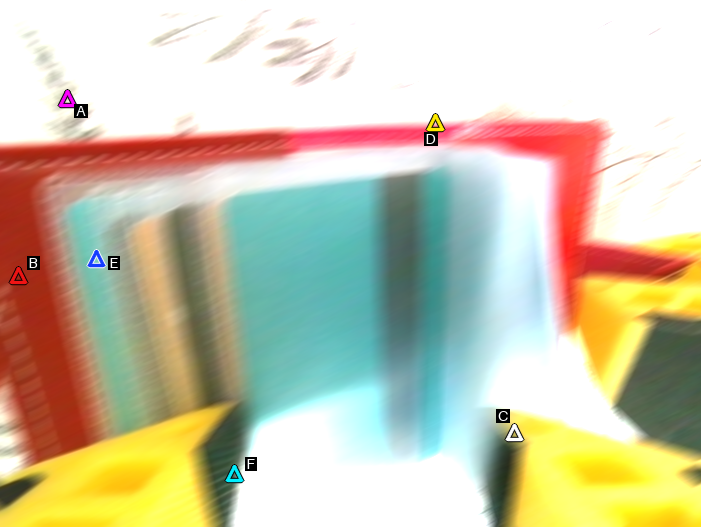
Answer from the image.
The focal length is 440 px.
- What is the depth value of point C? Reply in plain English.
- Roughly 7.5 cm from the viewpoint.
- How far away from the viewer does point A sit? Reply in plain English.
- 7.7 cm or so.
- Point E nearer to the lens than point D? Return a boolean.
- True
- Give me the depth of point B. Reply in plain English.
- The depth is 7.4 cm.
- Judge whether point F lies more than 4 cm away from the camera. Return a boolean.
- True
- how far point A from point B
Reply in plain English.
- Just about 3.2 cm.
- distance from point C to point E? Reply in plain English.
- About 7.7 cm, straight-line.
